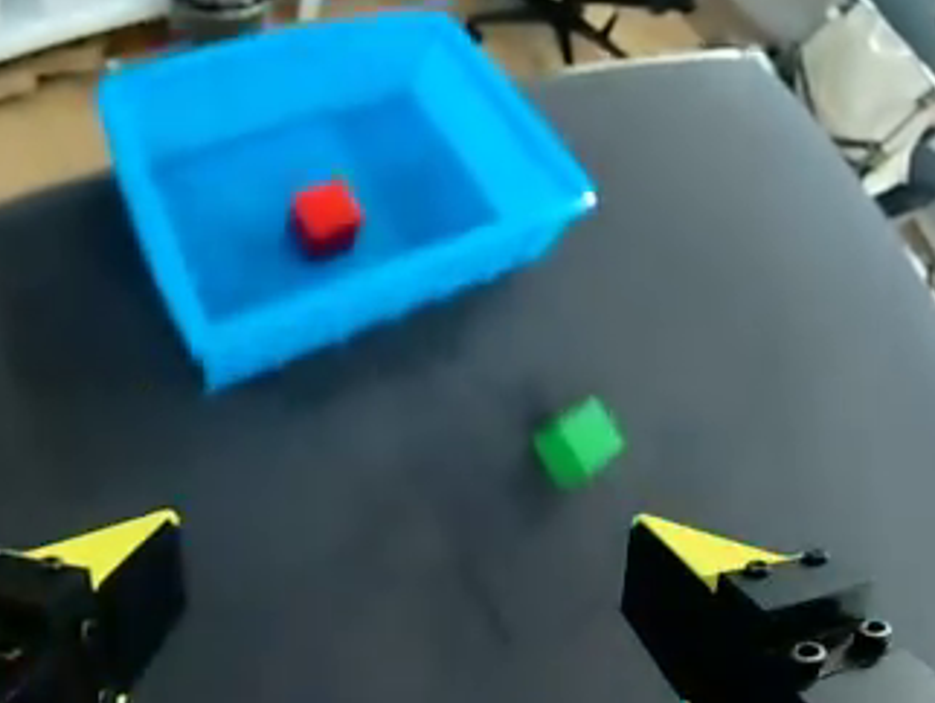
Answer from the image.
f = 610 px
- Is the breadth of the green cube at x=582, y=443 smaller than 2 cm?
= No.
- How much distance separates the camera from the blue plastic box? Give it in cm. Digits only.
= 41.4
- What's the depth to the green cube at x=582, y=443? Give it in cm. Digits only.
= 29.9
